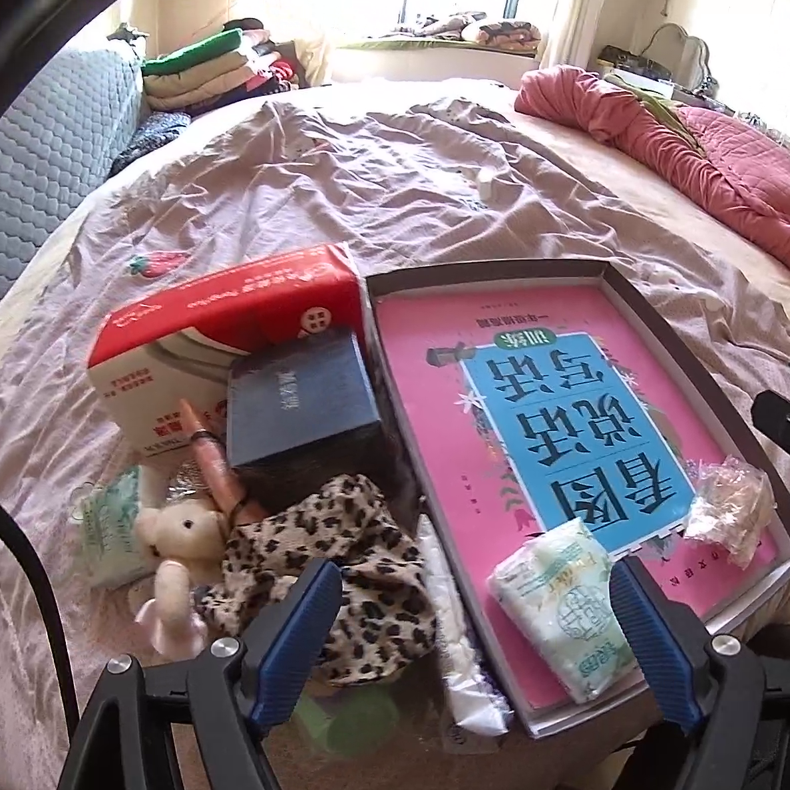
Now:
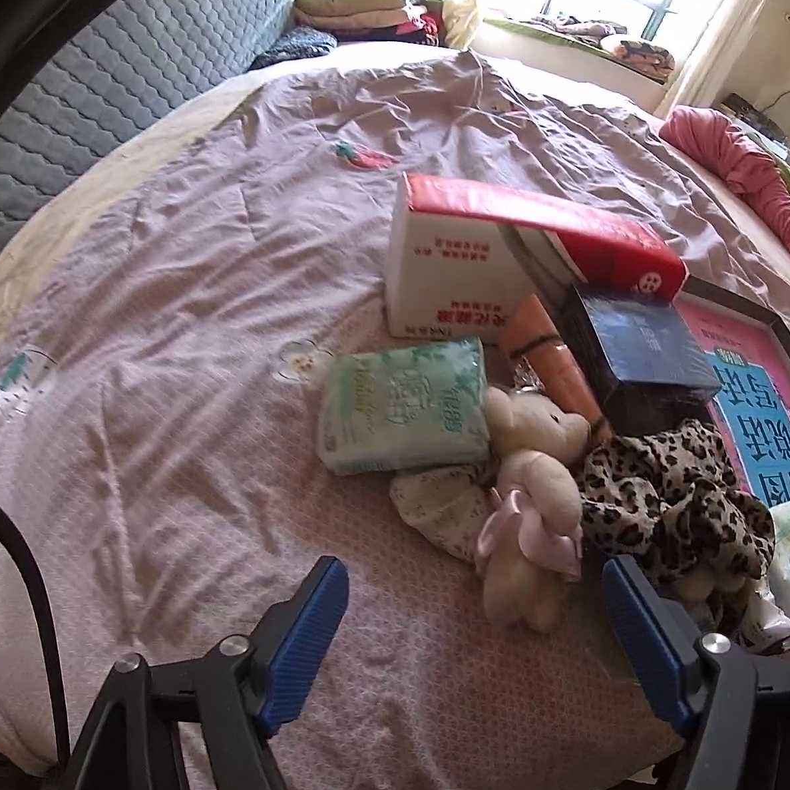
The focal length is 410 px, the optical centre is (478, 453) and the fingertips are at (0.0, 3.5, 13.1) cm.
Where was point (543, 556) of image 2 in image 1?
[173, 655]
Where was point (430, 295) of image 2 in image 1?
[138, 421]
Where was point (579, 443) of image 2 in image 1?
[210, 541]
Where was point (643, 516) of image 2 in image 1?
[231, 614]
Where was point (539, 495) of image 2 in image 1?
[155, 604]
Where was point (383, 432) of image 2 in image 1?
[104, 559]
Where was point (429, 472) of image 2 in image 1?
[138, 583]
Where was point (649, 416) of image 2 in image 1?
[312, 478]
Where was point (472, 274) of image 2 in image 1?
[153, 393]
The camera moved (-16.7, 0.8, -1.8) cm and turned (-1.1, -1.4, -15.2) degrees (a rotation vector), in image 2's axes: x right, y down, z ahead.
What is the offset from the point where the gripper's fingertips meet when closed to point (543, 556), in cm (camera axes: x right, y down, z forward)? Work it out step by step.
In image 1: (173, 655)
Lens distortion: too large to triangulate
Estimated depth ≈ 14.4 cm
Right of the camera = (x - centre x) * depth / focal length = (543 - 478) * 14.4 / 410 = 2.3 cm
Down from the camera = (y - centre y) * depth / focal length = (556 - 453) * 14.4 / 410 = 3.6 cm
Offset = (right, down, depth) - fingertips = (2.3, 3.6, 14.4) - (0.0, 3.5, 13.1) = (2.3, 0.1, 1.3) cm
Would closing now pinch that exact spot? maybe
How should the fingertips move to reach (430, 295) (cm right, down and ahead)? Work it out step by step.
In image 1: (138, 421)
Lens distortion: too large to triangulate
Estimated depth ≈ 21.0 cm
Right of the camera ≈ -2.6 cm
Down from the camera ≈ -8.6 cm
Offset = (right, down, depth) - fingertips = (-2.6, -8.6, 21.0) - (0.0, 3.5, 13.1) = (-2.6, -12.1, 7.9) cm
Would closing now pinch that exact spot? no
